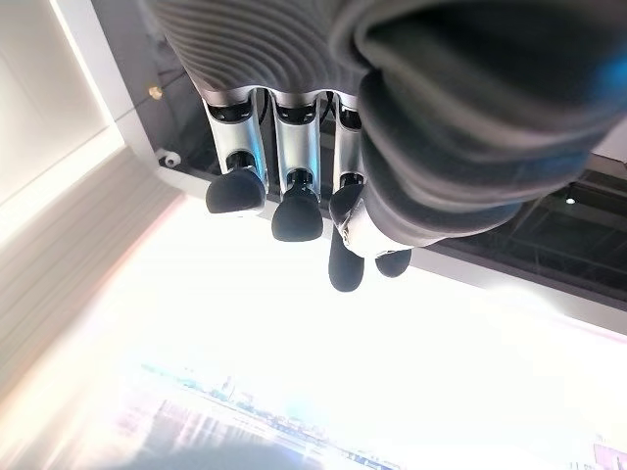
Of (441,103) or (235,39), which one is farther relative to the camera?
(235,39)

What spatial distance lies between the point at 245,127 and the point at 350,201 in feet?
0.166

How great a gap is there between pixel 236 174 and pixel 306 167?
0.034m

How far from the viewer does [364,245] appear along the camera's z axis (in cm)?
9.9

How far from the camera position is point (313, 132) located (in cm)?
13.4

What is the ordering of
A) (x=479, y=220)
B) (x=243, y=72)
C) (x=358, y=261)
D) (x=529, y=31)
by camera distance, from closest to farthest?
(x=529, y=31) → (x=479, y=220) → (x=243, y=72) → (x=358, y=261)

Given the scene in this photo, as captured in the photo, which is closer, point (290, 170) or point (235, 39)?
point (235, 39)

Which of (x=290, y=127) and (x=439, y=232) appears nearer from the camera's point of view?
(x=439, y=232)

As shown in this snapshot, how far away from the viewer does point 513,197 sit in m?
0.055

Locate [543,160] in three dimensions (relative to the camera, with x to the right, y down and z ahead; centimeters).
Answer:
(3.4, -1.5, 4.9)

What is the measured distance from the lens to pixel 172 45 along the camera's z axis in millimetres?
80

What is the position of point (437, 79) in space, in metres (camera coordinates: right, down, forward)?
(0.016, -0.026, 0.045)

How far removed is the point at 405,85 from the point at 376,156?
17 millimetres

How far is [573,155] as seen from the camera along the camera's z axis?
48mm

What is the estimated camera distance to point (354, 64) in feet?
0.205

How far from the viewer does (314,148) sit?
0.460ft

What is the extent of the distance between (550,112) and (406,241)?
0.044 metres

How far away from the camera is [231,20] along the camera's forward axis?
6.7cm

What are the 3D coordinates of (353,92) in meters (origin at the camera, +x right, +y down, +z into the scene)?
(0.007, -0.044, 0.083)

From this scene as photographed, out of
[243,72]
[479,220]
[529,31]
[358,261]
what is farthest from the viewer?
[358,261]

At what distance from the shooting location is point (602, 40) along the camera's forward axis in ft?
0.124

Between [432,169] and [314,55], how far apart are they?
4.4 cm

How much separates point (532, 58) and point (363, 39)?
0.028 m
